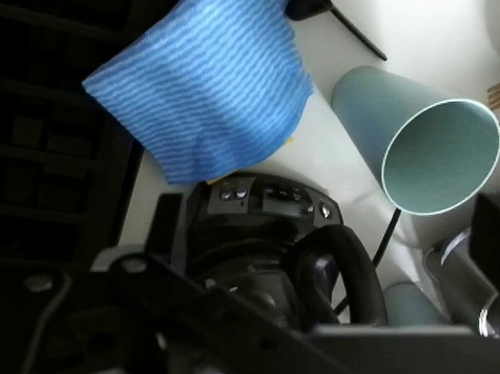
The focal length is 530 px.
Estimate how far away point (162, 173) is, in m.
0.47
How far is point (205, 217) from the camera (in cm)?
44.8
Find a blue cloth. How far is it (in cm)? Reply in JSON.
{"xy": [205, 88], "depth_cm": 37.3}
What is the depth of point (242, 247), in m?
0.45
